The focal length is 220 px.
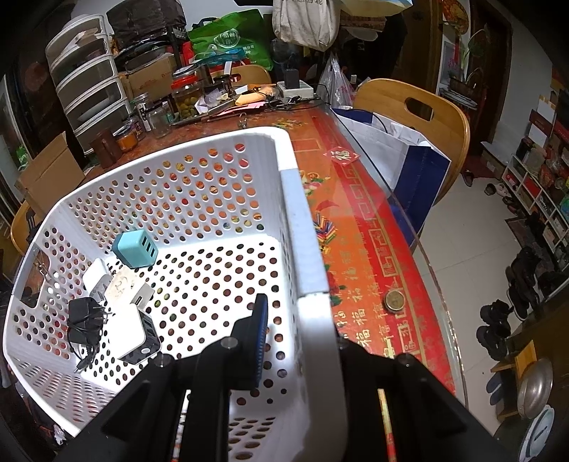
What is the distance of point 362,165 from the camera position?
323 millimetres

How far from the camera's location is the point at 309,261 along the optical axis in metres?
0.075

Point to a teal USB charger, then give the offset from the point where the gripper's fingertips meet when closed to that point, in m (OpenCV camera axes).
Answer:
[135,247], offset (-0.163, -0.031, 0.072)

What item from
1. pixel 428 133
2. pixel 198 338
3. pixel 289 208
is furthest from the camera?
pixel 428 133

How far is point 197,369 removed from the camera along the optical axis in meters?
0.064

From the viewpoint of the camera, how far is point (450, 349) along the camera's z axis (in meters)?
0.143

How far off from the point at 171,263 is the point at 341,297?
7.25 inches

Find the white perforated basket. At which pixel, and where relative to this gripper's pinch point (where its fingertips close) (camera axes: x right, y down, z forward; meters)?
(313,284), offset (0.009, -0.023, -0.059)

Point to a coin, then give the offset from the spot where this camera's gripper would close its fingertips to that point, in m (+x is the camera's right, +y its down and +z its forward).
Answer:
(394,300), offset (0.104, 0.018, 0.053)

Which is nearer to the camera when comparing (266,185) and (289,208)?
(289,208)

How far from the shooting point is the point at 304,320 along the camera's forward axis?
0.216 feet

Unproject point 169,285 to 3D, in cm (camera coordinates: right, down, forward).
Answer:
(-12.2, 4.5, 21.1)

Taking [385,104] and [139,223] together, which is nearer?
[139,223]

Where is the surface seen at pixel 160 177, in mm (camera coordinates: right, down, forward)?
(-115, -62, 176)

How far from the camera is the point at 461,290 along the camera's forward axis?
2.942ft

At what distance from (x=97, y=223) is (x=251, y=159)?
0.697 feet

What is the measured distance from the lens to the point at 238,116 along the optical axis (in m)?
0.518

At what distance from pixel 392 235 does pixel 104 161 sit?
76.2cm

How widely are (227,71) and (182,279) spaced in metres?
1.029

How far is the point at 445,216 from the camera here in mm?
1214
